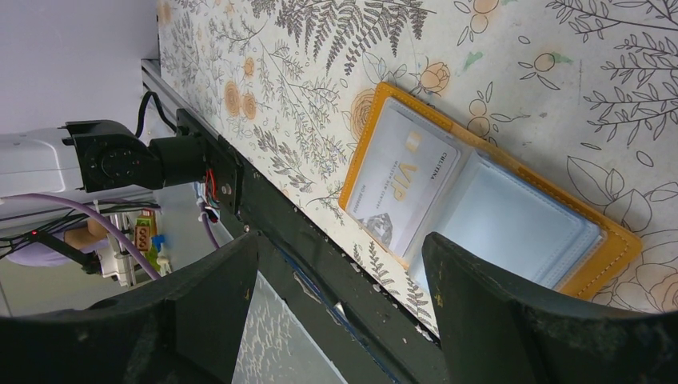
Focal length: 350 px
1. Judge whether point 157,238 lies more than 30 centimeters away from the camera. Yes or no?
yes
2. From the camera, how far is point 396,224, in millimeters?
Roughly 227 millimeters.
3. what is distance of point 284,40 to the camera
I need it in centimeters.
About 29.5 centimeters from the camera.
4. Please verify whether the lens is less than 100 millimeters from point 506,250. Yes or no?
no
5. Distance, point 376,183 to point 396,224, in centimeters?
They're about 3.0 centimeters apart.
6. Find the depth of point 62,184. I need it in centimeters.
Point 62,184 sits about 34.8 centimeters away.
